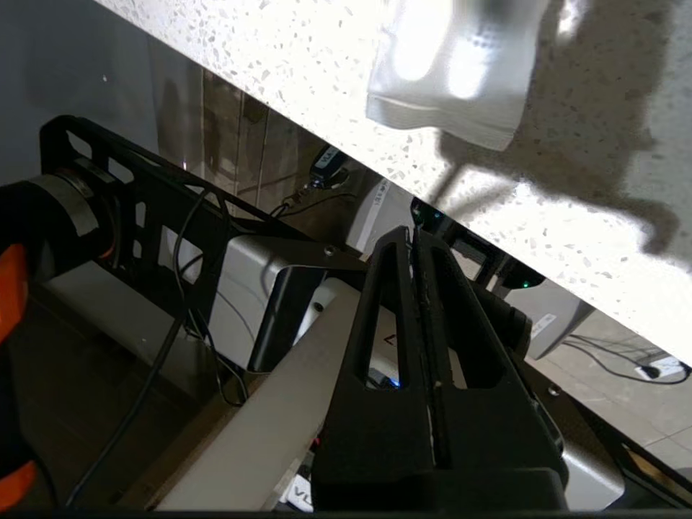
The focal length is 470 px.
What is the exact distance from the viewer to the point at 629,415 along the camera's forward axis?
1.336 m

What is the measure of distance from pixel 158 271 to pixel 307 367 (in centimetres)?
24.9

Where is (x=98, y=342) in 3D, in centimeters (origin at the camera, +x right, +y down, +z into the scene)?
(-81.1, 27.1, 157.6)

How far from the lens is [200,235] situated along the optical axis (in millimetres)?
427

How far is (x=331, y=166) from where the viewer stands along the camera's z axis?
0.483 m

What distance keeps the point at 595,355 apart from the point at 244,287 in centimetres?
119.9

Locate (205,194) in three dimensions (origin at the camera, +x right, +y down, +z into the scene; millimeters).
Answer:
(-124, -58, 420)

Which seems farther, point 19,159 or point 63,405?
point 63,405

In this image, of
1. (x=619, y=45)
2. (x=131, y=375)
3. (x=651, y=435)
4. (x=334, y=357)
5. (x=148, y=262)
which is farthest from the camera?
(x=131, y=375)

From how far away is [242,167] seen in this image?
717mm

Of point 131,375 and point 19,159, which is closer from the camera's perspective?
point 19,159

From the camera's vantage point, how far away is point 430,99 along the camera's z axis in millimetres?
120

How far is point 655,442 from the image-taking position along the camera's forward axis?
1.341m

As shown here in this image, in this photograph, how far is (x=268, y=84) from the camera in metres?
0.230

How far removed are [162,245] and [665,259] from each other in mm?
424

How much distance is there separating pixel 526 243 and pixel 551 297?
855 mm

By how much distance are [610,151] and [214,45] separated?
7.36 inches

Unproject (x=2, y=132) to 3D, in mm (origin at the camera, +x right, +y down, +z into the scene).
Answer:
(-819, -304, 1162)

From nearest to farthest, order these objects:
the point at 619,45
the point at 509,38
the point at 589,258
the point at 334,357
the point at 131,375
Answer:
the point at 509,38
the point at 619,45
the point at 589,258
the point at 334,357
the point at 131,375

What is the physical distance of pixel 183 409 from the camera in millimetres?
1506

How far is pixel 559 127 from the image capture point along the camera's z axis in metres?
0.167

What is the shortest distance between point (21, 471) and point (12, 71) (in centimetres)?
85.1

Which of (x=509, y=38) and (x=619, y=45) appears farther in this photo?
(x=619, y=45)
